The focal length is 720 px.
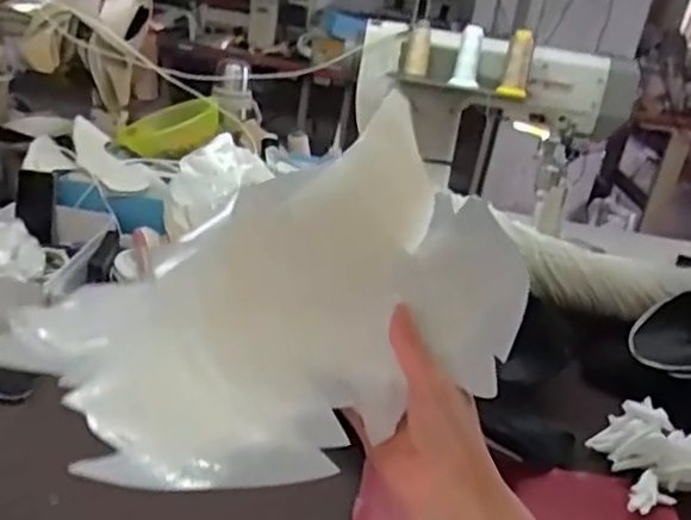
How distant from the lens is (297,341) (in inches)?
18.00

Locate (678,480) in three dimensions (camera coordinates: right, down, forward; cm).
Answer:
(45.3, 29.9, 98.0)

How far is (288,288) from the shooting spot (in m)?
0.471

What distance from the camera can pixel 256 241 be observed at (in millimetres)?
484

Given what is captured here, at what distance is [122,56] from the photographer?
61.15 inches

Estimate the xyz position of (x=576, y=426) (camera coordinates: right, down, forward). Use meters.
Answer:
(0.373, 0.269, 1.164)

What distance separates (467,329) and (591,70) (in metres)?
1.211

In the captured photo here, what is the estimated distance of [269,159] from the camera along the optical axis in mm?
1647

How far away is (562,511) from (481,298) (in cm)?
57.2

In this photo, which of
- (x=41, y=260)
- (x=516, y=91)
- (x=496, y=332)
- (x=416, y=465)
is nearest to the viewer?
(x=416, y=465)

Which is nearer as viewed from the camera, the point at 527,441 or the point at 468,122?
the point at 527,441

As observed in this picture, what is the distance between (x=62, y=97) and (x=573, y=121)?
1.293 m

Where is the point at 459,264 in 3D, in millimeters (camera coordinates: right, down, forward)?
(77, 3, 488)

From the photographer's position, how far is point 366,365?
43.7 cm

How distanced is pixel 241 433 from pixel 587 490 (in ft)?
2.387

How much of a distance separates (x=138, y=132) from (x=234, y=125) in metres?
0.241

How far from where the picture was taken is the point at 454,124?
62.14 inches

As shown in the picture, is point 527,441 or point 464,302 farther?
point 527,441

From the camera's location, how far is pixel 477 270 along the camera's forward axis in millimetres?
484

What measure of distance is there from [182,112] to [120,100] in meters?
0.139

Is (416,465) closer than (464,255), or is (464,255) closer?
(416,465)

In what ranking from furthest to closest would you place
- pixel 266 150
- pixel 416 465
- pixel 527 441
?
pixel 266 150 → pixel 527 441 → pixel 416 465

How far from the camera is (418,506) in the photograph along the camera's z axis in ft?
1.288
